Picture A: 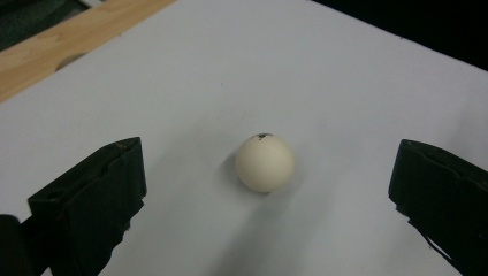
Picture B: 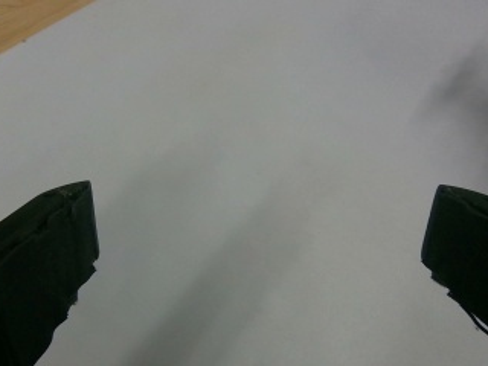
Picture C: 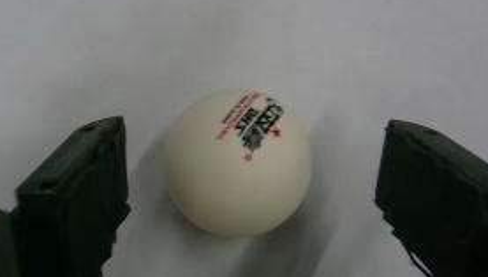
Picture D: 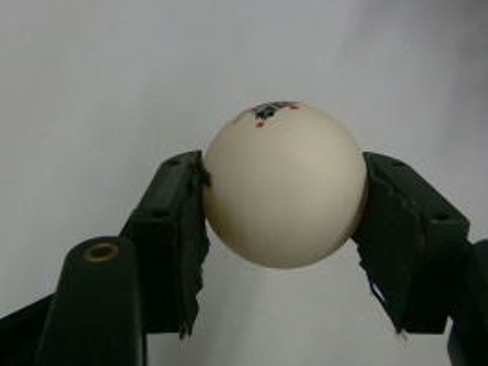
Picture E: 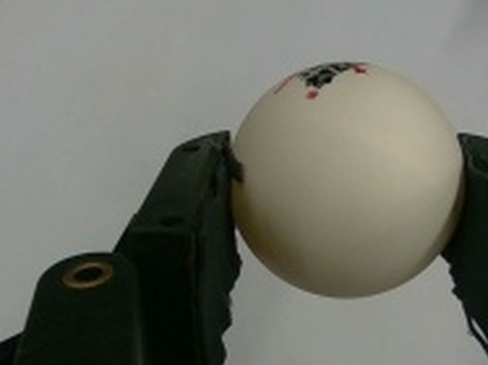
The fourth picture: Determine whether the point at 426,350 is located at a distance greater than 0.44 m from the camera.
no
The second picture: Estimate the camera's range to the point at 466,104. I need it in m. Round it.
0.32 m
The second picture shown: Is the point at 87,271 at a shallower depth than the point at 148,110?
yes
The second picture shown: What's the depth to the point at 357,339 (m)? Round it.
0.21 m
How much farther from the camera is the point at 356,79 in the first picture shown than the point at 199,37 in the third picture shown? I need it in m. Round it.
0.11 m
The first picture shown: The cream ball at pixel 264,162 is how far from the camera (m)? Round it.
0.16 m
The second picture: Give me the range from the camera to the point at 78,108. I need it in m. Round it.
0.26 m
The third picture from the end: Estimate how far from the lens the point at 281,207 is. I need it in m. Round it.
0.10 m
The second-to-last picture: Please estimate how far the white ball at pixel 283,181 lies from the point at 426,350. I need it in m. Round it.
0.17 m
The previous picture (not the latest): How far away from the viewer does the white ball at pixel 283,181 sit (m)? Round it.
0.07 m
